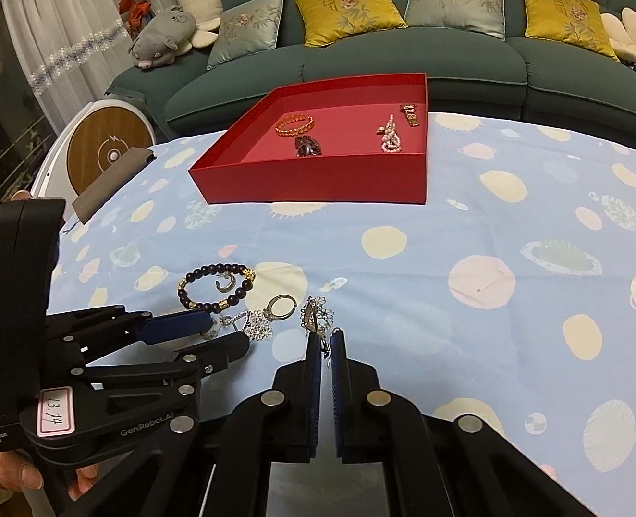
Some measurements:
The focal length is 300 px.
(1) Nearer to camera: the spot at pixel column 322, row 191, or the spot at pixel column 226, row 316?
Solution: The spot at pixel column 226, row 316
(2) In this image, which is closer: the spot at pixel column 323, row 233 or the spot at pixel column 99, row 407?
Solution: The spot at pixel column 99, row 407
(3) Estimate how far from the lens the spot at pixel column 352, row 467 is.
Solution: 12.7 cm
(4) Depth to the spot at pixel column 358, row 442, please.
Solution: 6.6 cm
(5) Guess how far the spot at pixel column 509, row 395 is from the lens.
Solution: 12.6 cm
